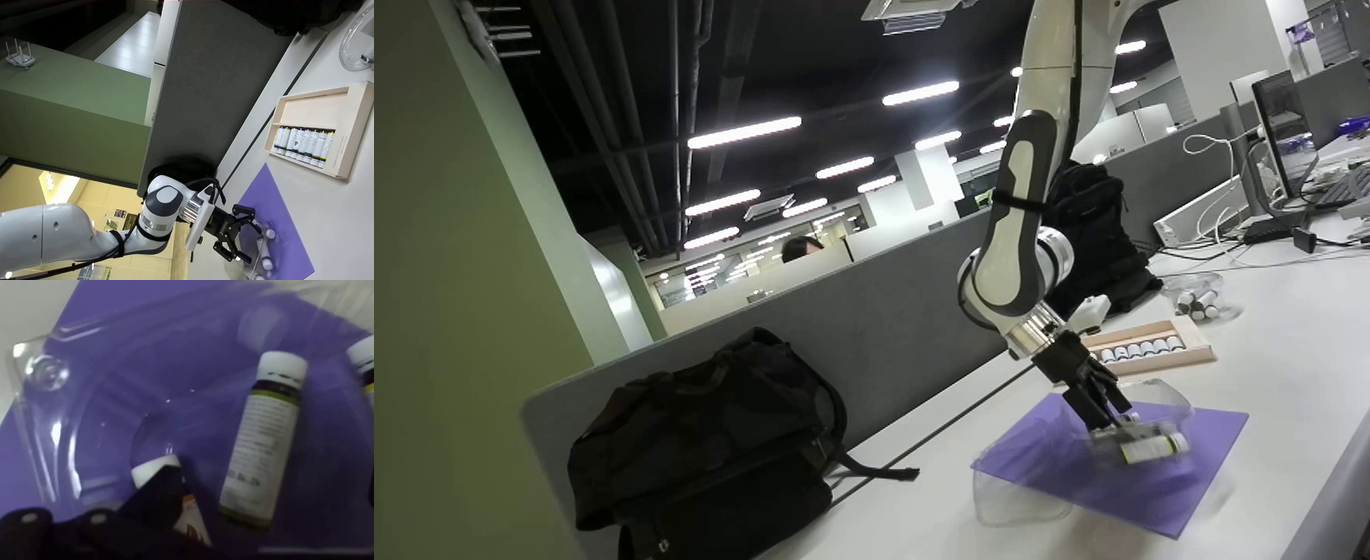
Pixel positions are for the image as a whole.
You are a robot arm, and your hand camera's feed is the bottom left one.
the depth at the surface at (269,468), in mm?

Approximately 159 millimetres

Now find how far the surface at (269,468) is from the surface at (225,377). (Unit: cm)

Approximately 5.5 centimetres

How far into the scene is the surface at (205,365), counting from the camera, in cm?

Approximately 19.1 centimetres

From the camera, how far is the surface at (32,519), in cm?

Approximately 10.5 centimetres

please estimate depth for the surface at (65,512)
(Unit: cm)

Approximately 10.6 centimetres

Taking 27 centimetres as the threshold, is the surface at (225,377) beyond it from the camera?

No

